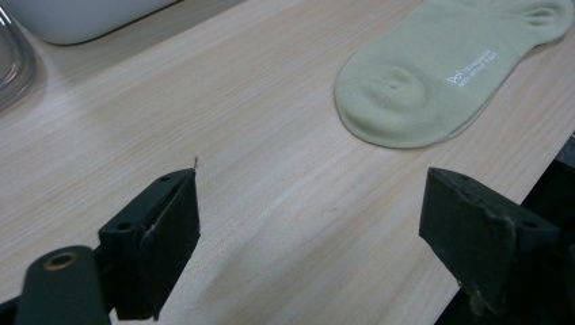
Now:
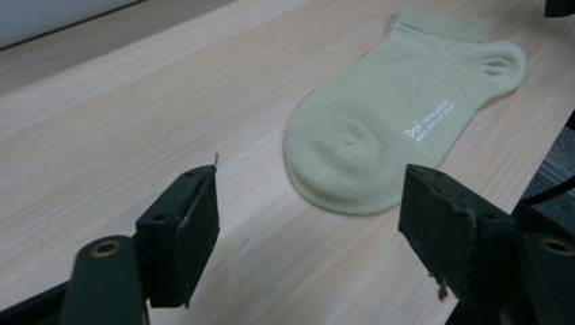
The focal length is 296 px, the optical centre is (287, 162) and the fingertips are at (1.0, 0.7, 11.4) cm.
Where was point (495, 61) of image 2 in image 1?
[539, 11]
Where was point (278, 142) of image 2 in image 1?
[329, 94]
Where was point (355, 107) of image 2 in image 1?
[399, 59]
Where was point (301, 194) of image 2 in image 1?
[352, 133]
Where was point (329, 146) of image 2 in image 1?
[376, 90]
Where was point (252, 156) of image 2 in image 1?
[307, 105]
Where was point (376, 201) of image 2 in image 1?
[423, 135]
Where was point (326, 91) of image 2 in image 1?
[370, 48]
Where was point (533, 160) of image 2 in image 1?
out of view
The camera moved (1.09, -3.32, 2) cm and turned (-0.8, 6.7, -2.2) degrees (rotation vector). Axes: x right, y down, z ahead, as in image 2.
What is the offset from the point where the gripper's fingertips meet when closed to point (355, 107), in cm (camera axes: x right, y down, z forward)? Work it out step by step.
In image 1: (399, 59)
Lens distortion: small
Without the rotation = (399, 59) rotated by (0.8, -6.7, 2.2) degrees = (365, 62)
Parallax in y = 62 - 107 = -45 px
Pixels from centre = 62 - 162 = -100 px
Depth = (focal length * move down - pixels from centre * move ahead) / parallax = (296 * (-3.32) - (-100) * 2) / (-45) = (-982.72 - (-200)) / (-45) = -782.72 / (-45) = 17.4 cm
Right of the camera = (x - centre x) * depth / focal length = (355 - 287) * 17.4 / 296 = 4.0 cm
Down from the camera = (y - centre y) * depth / focal length = (107 - 162) * 17.4 / 296 = -3.2 cm
From the fingertips = (right, down, depth) - fingertips = (4.0, -3.2, 17.4) - (1.0, 0.7, 11.4) = (3.0, -3.9, 6.0) cm
Is that point where the fingertips would close? no
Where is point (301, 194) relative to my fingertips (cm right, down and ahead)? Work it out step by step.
In image 1: (352, 133)
Lens distortion: small
Without the rotation = (352, 133) rotated by (0.8, -6.7, 2.2) degrees = (318, 131)
Parallax in y = 131 - 194 = -63 px
Pixels from centre = 131 - 162 = -31 px
Depth = (focal length * move down - pixels from centre * move ahead) / parallax = (296 * (-3.32) - (-31) * 2) / (-63) = (-982.72 - (-62)) / (-63) = -920.72 / (-63) = 14.6 cm
Right of the camera = (x - centre x) * depth / focal length = (301 - 287) * 14.6 / 296 = 0.7 cm
Down from the camera = (y - centre y) * depth / focal length = (194 - 162) * 14.6 / 296 = 1.6 cm
From the fingertips = (right, down, depth) - fingertips = (0.7, 1.6, 14.6) - (1.0, 0.7, 11.4) = (-0.3, 0.9, 3.2) cm
Is that point where the fingertips would close? no
